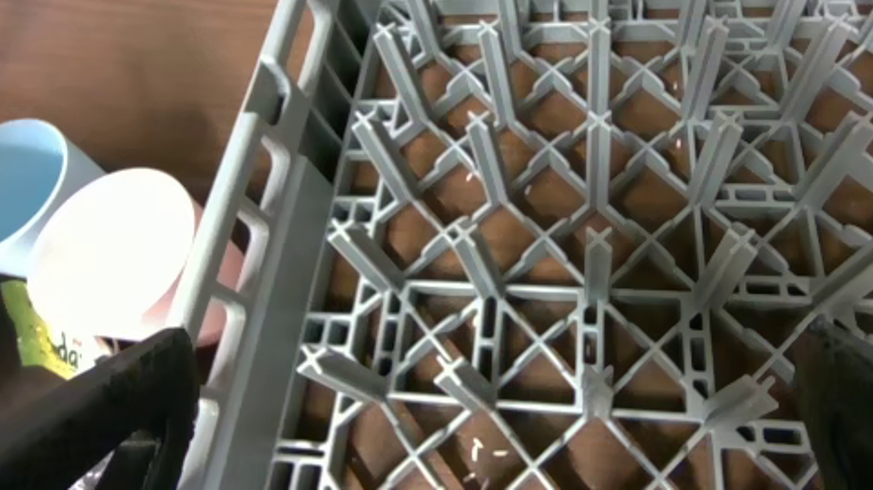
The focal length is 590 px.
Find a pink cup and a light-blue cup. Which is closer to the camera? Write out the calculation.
Pink cup: at (113, 244), depth ≈ 26.2 cm
Light-blue cup: at (4, 180), depth ≈ 31.1 cm
Comparison: 26.2 < 31.1
Answer: pink cup
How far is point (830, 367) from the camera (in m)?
0.084
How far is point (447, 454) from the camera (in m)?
0.272
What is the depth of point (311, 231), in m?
0.311
